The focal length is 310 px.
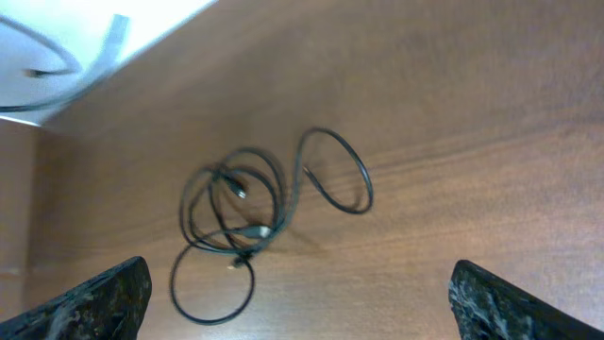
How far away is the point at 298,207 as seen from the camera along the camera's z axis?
0.418 meters

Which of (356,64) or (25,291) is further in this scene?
(25,291)

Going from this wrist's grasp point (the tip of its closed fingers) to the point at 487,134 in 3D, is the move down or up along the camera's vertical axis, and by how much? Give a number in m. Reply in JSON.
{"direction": "up", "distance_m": 0.071}

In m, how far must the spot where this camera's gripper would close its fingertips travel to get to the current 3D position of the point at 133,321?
0.049

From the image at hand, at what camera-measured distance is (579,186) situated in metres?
0.275

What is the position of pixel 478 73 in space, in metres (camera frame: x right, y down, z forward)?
(0.196, -0.105, 0.333)

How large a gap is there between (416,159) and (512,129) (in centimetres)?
9.7

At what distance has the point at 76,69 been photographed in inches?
28.19

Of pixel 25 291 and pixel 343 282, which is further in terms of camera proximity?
pixel 25 291

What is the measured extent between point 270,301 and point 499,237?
28.7 cm

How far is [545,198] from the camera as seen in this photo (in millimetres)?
286

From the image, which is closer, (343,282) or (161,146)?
(343,282)

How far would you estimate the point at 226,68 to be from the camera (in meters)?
0.536

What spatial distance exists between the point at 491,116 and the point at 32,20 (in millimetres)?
783

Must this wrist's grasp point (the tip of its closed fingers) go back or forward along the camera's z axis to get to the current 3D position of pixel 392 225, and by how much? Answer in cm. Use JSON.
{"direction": "forward", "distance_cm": 25.8}

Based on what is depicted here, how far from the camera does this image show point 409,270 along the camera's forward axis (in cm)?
33.5

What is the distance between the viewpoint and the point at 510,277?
29.0 centimetres

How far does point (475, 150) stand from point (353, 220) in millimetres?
155

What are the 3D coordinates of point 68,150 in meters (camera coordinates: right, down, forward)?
(-0.600, -0.047, 0.788)

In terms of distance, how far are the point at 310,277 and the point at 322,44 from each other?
1.059 ft

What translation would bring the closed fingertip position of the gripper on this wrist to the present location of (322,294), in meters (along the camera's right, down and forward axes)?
(0.029, 0.121, 0.286)

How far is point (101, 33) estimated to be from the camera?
626 mm

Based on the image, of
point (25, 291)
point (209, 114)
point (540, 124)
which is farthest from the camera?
point (25, 291)

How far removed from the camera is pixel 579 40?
29.3 cm

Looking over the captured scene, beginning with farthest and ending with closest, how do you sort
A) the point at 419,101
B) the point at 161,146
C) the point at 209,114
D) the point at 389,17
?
the point at 161,146
the point at 209,114
the point at 389,17
the point at 419,101

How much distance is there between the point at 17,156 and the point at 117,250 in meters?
0.524

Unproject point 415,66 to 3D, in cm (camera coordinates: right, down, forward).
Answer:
(14.1, -12.3, 36.9)
